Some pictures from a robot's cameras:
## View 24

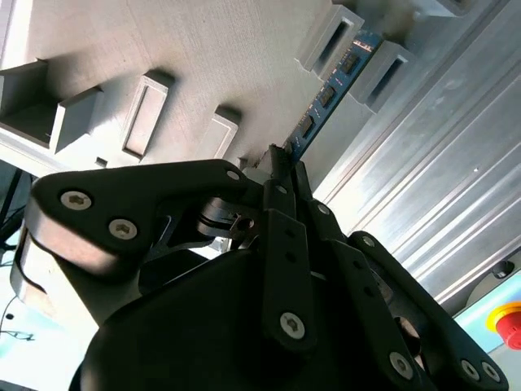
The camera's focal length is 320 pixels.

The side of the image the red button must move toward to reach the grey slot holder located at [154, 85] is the left.
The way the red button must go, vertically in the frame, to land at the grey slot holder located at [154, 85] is up.
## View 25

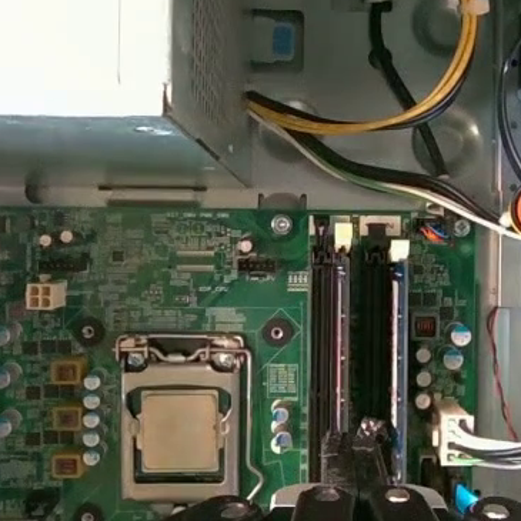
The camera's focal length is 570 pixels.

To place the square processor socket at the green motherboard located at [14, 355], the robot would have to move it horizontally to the left in the image.
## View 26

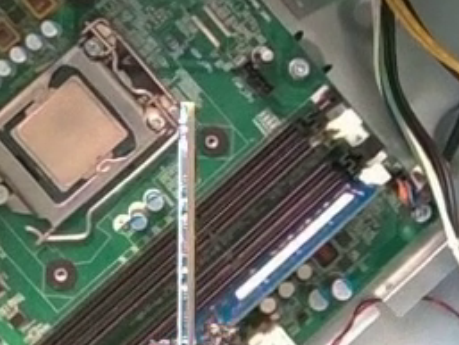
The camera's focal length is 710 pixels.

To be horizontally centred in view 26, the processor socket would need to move right.
